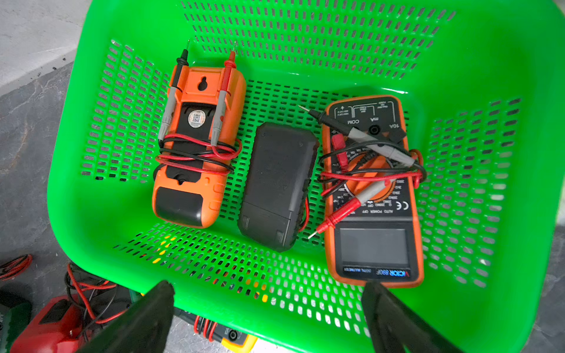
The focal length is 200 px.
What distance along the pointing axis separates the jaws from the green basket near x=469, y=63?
About 126 mm.
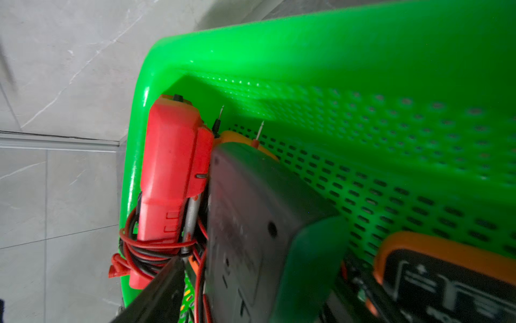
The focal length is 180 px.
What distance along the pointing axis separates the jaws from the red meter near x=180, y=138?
About 66 mm.
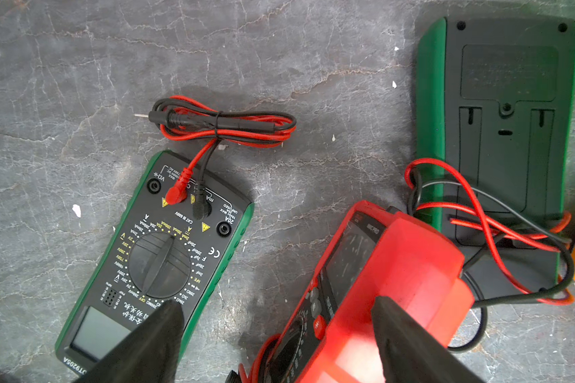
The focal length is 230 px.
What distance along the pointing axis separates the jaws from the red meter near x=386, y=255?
About 12 mm.
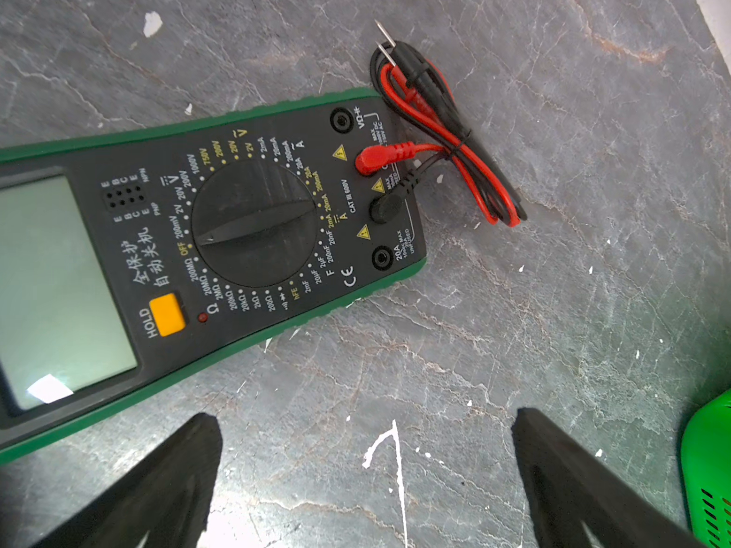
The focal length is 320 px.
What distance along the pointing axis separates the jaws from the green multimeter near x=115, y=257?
About 29 mm.
